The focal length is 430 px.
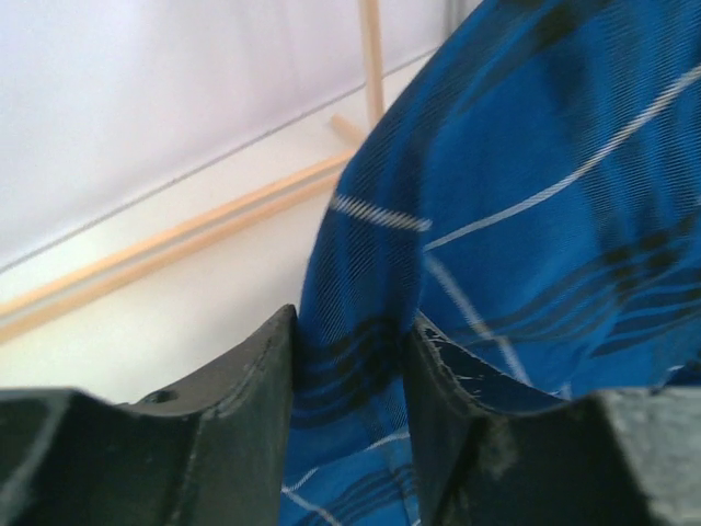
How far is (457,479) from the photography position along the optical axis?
0.217 ft

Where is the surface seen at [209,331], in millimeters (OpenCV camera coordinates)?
(-158, 74, 468)

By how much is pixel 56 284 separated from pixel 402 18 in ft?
2.416

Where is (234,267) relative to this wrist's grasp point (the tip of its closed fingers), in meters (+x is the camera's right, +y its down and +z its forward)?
(-0.145, -0.014, 0.378)

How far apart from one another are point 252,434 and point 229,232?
1.688 feet

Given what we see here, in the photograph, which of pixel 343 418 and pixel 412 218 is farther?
pixel 343 418

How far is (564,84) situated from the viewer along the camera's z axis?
12.4cm

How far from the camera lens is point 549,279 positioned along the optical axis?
15.4 centimetres

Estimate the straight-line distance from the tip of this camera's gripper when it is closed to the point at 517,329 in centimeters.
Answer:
6.4

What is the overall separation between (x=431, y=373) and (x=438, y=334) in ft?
0.087

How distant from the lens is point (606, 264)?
161mm

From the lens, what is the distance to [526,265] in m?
0.148

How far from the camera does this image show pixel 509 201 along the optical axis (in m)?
0.136

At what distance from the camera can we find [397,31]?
32.40 inches

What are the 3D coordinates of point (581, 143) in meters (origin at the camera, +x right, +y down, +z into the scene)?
(0.072, -0.038, 0.133)

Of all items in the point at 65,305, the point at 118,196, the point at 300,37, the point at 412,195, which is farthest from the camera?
the point at 300,37

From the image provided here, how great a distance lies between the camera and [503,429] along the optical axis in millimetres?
45

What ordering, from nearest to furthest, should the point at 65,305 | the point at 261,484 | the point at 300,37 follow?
the point at 261,484 < the point at 65,305 < the point at 300,37

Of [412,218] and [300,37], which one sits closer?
[412,218]

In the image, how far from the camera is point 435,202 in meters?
0.124

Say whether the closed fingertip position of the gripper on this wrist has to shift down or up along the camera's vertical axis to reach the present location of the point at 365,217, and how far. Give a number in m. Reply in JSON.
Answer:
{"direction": "up", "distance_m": 0.031}

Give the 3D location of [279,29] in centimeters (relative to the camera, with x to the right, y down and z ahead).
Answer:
(-11.7, -37.2, 67.0)

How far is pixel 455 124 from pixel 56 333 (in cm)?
54.0

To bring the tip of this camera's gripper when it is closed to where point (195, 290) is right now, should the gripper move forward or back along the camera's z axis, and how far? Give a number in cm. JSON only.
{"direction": "forward", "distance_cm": 36.0}

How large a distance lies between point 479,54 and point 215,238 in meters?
0.499

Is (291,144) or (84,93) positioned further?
(291,144)

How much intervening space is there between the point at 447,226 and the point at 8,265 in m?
0.682
